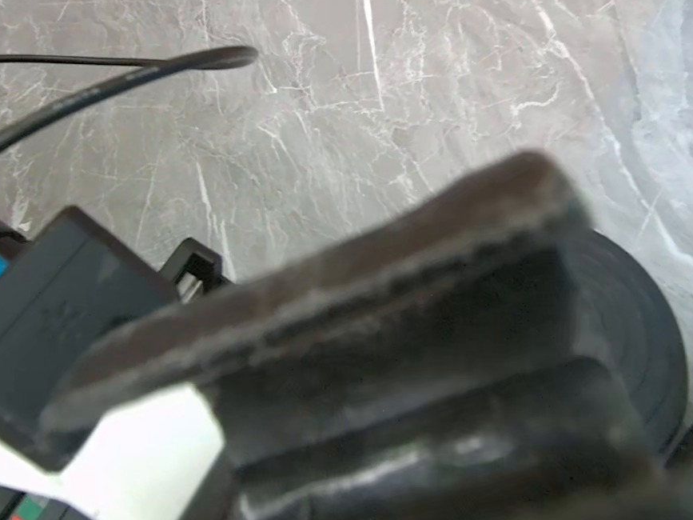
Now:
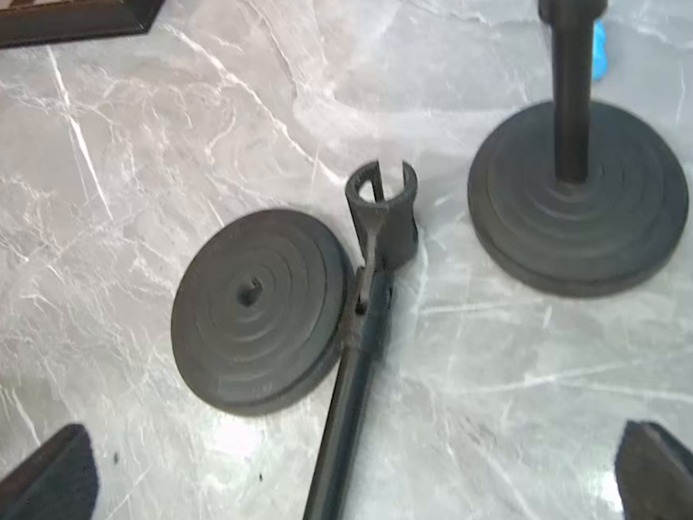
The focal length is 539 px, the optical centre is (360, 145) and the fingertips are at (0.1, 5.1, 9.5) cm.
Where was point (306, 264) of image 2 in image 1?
[647, 335]
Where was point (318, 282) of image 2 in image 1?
[659, 368]
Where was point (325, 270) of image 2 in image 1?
[669, 358]
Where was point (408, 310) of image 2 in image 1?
out of view
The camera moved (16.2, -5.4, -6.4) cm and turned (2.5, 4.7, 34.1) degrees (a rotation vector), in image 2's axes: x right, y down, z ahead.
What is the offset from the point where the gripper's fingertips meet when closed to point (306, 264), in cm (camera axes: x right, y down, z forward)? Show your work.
Match in image 1: (647, 335)
Lens distortion: small
With the camera's turn undone = (647, 335) rotated by (-2.5, -4.7, -34.1) degrees = (657, 176)
Disparity in x = 657 - 306 = 351 px
Pixels from centre = 657 - 360 = 297 px
Depth = (focal length · move right - pixels from centre · move ahead) / disparity = (539 · 16.2 - 297 · (-6.4)) / 351 = (8731.8 - (-1900.8)) / 351 = 10632.6 / 351 = 30.3 cm
Right of the camera ≈ -3.0 cm
Down from the camera ≈ 6.2 cm
Offset = (right, down, depth) - fingertips = (-3.0, 6.2, 30.3) - (0.1, 5.1, 9.5) = (-3.1, 1.1, 20.8) cm
Between the fingers? no
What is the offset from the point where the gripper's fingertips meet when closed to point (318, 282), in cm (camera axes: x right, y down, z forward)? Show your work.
Match in image 1: (659, 368)
Lens distortion: small
With the camera's turn undone = (659, 368) rotated by (-2.5, -4.7, -34.1) degrees = (685, 196)
Disparity in x = 685 - 318 = 367 px
Pixels from centre = 685 - 360 = 325 px
Depth = (focal length · move right - pixels from centre · move ahead) / disparity = (539 · 16.2 - 325 · (-6.4)) / 367 = (8731.8 - (-2080)) / 367 = 10811.8 / 367 = 29.5 cm
Right of the camera ≈ -2.3 cm
Down from the camera ≈ 7.0 cm
Offset = (right, down, depth) - fingertips = (-2.3, 7.0, 29.5) - (0.1, 5.1, 9.5) = (-2.4, 1.9, 20.0) cm
Between the fingers? no
